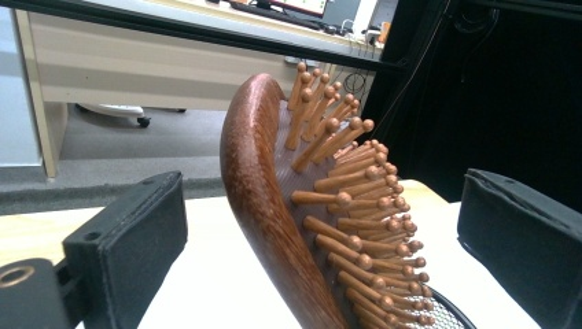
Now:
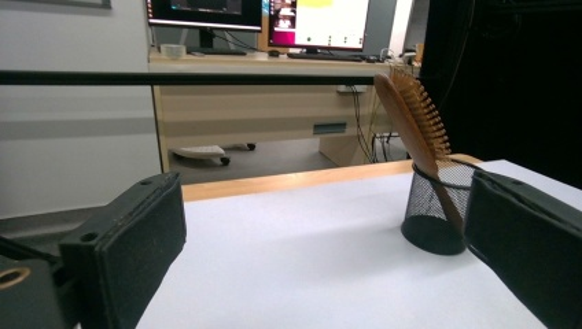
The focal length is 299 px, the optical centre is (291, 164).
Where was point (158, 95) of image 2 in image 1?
[25, 22]
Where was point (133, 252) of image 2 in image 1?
on the gripper
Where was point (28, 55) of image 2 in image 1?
out of view
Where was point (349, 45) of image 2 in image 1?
[308, 8]
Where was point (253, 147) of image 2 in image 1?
[183, 110]
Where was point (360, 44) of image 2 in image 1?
[321, 9]
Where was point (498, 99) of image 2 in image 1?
[456, 102]
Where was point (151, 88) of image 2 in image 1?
[12, 12]
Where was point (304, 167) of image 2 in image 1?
hidden
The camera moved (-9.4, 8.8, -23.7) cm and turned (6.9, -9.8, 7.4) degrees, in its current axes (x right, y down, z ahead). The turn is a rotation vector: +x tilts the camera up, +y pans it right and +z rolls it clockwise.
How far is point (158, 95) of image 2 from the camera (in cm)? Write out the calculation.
Same point in image 1: (25, 22)
Lens distortion: small
Without the rotation = (25, 22) rotated by (-6.9, 9.8, -7.4) degrees = (102, 104)
Shift in x = 102 - 158 = -56 px
Pixels from centre = 102 - 291 = -189 px
Depth = (focal length * move right - pixels from centre * move ahead) / shift = (299 * (-9.4) - (-189) * (-23.7)) / (-56) = (-2810.6 - 4479.3) / (-56) = -7289.9 / (-56) = 130.2 cm
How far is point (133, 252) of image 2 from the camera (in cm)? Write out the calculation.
Same point in image 1: it moves with the camera, so can't triangulate
Depth: about 6.7 cm
